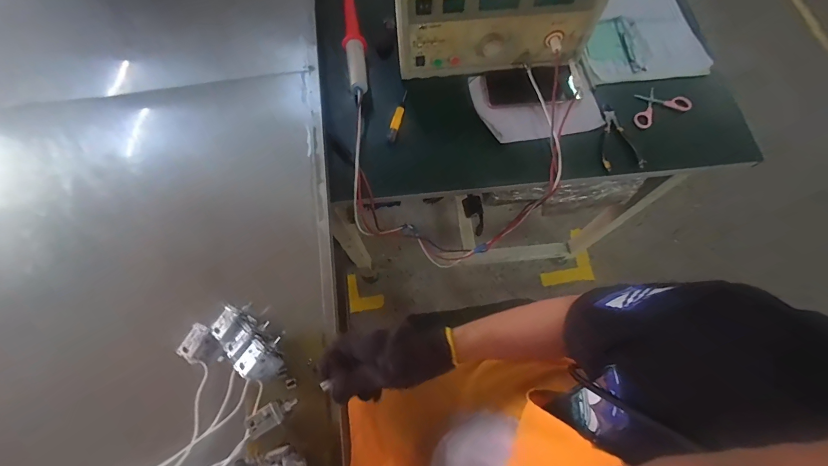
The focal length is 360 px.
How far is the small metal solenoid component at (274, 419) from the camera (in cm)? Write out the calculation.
Edges: (247, 430), (297, 399)
Real size across the view ≈ 6.4 cm
Size in pixels = sqrt((297 - 247)^2 + (430 - 399)^2) = 59 px
Distance = focal length * real size / size in pixels = 360 * 6.4 / 59 = 39.1 cm
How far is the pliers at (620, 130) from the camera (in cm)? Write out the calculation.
Edges: (607, 105), (607, 169)
Real size across the view ≈ 10.7 cm
Size in pixels = 169 - 105 = 64 px
Distance = focal length * real size / size in pixels = 360 * 10.7 / 64 = 60.2 cm
